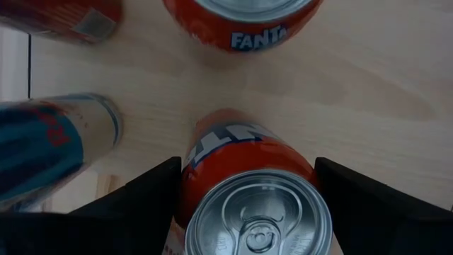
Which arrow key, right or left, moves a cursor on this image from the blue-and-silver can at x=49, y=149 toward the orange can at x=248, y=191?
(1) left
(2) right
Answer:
2
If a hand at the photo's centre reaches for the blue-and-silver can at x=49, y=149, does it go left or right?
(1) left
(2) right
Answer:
1
